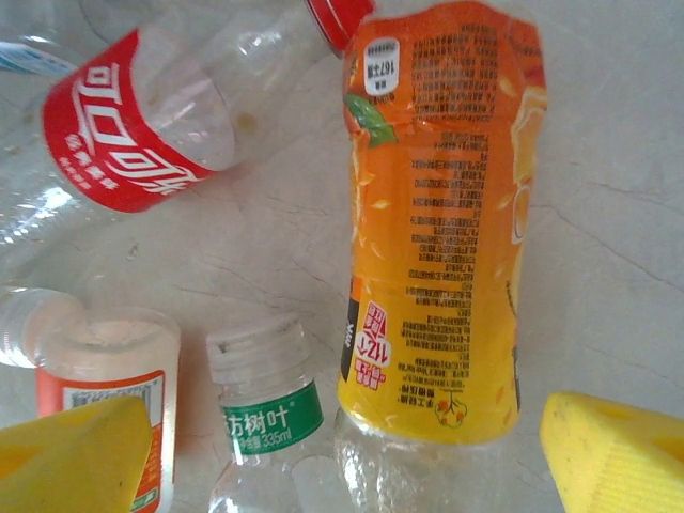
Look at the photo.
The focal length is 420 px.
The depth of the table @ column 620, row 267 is 15.5 cm.
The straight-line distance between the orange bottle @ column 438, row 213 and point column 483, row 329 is 3.6 cm.
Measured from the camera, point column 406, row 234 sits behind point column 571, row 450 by 3.7 cm.
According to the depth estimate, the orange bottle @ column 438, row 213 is 11.5 cm from the camera.
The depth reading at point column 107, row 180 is 15.9 cm.
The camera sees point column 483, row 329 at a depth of 12.0 cm.
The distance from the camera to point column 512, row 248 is 12.2 cm.
